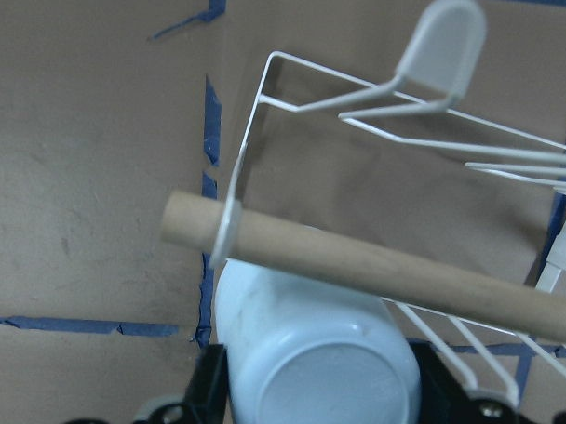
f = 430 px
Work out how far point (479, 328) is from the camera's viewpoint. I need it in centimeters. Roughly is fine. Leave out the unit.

31

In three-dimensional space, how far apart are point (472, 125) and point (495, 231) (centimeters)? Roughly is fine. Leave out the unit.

8

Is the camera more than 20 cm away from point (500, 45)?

yes

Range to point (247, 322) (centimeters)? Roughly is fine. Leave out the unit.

14

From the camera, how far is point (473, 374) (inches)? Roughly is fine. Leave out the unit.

13

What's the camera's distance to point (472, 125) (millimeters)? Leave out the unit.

277

